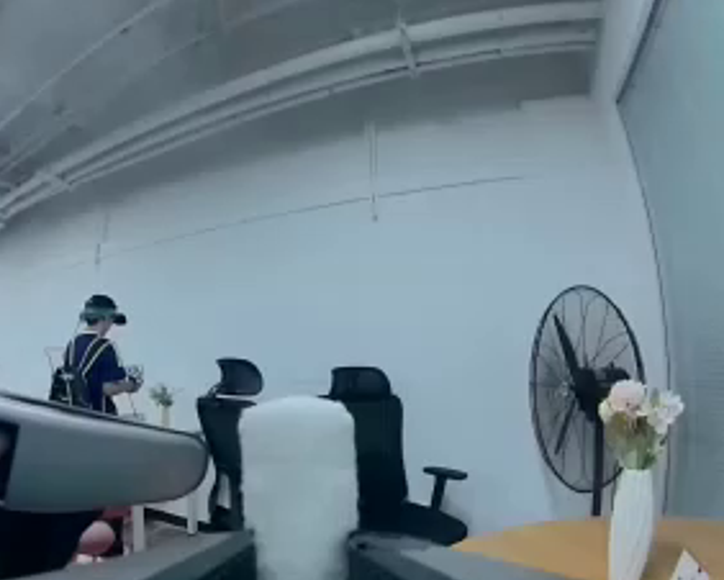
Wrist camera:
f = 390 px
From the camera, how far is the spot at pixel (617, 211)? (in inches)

75.5 inches.

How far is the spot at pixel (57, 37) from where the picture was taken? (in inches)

81.8 inches.

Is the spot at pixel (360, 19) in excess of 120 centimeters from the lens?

Yes.

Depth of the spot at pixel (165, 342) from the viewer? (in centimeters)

258.3 centimeters.

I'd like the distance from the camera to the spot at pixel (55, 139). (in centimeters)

292.1 centimeters.

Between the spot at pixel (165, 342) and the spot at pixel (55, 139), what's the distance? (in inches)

93.9 inches.

